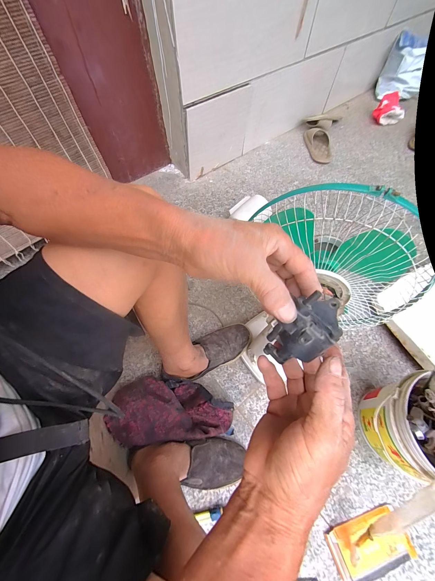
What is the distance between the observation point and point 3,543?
237 millimetres

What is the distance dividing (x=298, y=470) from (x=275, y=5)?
1.086 metres

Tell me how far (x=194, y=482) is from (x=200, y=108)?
104.0 cm

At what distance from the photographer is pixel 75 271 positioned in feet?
0.941

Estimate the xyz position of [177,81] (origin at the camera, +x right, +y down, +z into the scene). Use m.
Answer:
(-0.120, -0.630, 0.705)

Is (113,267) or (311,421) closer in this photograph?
(311,421)

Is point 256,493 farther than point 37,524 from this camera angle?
No

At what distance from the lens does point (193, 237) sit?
189 mm

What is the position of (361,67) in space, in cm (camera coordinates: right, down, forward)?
(70.8, -109.2, 114.9)

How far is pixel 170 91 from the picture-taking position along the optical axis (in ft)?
2.521

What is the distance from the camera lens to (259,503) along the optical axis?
0.557 feet

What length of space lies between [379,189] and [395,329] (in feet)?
1.657

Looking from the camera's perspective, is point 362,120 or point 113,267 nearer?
point 113,267

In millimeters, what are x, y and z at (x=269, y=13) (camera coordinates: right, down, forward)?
(151, -810, 686)

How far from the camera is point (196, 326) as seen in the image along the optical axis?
70.0cm

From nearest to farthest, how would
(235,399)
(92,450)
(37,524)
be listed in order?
(37,524), (92,450), (235,399)

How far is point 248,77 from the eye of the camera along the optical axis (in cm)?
79.8

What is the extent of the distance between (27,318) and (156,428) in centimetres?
34.8

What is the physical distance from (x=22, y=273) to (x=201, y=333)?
1.505 ft

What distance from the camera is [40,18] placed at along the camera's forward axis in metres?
0.553

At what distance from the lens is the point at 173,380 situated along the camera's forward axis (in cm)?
57.0

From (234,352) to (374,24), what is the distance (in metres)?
1.468

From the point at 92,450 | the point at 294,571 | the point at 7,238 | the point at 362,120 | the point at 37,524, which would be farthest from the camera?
the point at 362,120
